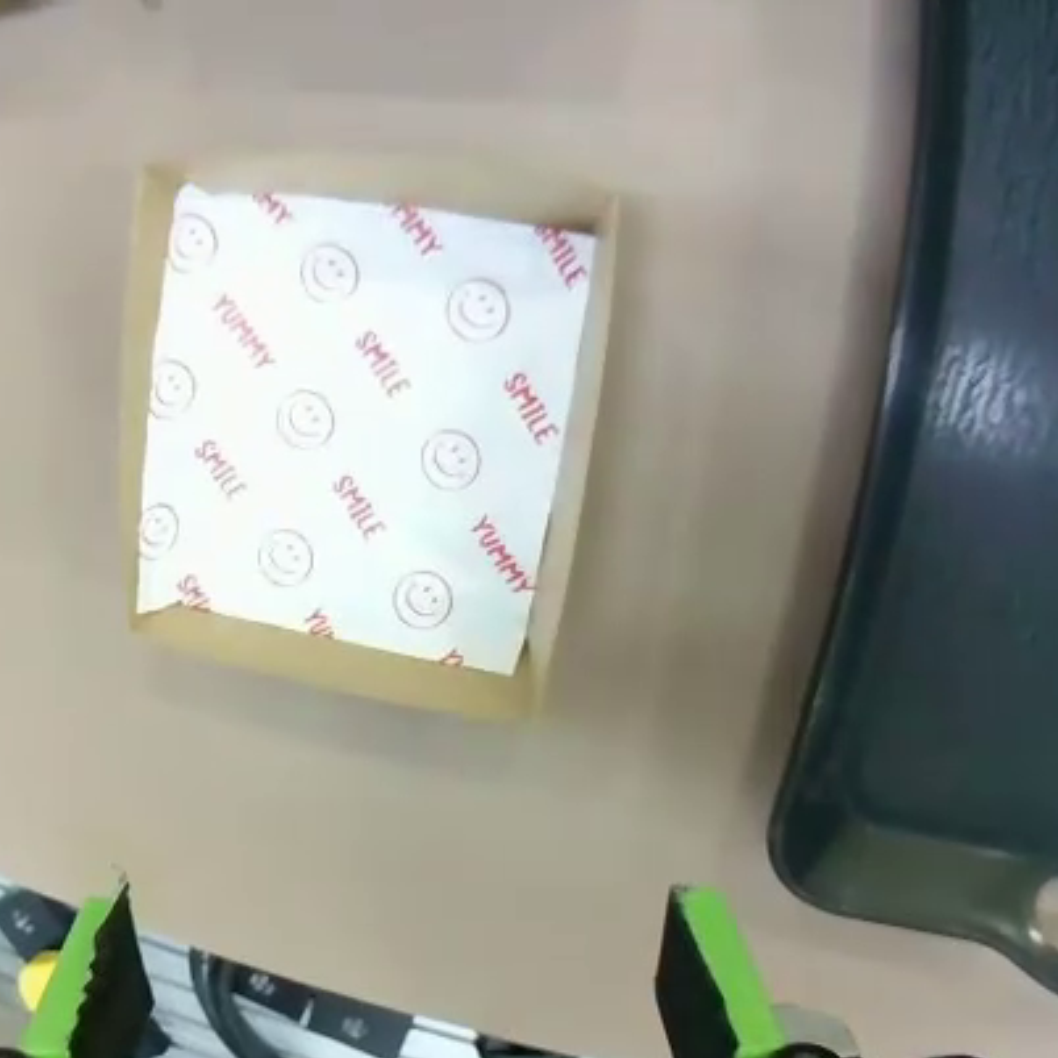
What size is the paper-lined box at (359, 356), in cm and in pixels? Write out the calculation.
Real span ≈ 15.3 cm
Edge pixels: (315, 683), (387, 159)
Apparent span = √((387 - 315)² + (683 - 159)²) = 529 px
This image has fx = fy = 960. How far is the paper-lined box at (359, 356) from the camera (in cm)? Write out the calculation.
Depth = focal length × real span / apparent span = 960 × 15.3 / 529 = 27.8 cm
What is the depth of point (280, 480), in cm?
28.5
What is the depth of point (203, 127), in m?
0.252
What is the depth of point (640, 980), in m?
0.315
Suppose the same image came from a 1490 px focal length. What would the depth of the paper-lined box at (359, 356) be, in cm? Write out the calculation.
Depth = focal length × real span / apparent span = 1490 × 15.3 / 529 = 43.1 cm
